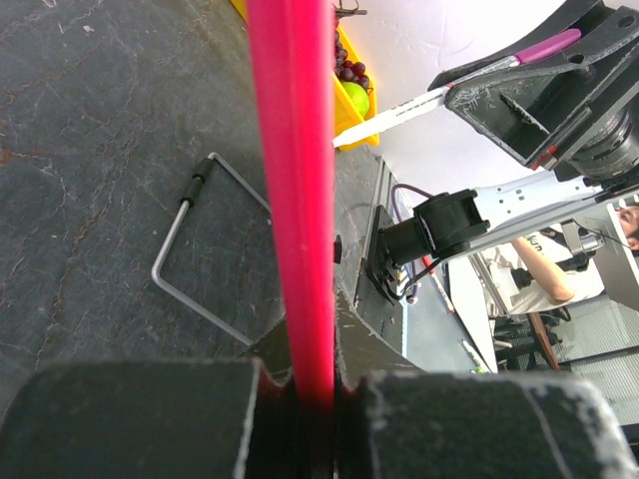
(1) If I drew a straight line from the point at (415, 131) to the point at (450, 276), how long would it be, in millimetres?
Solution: Going straight from the point at (415, 131) to the point at (450, 276) covers 376 mm.
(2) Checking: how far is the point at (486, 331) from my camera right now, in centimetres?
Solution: The point at (486, 331) is at a depth of 110 cm.
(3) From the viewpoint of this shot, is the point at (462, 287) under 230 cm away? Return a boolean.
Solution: True
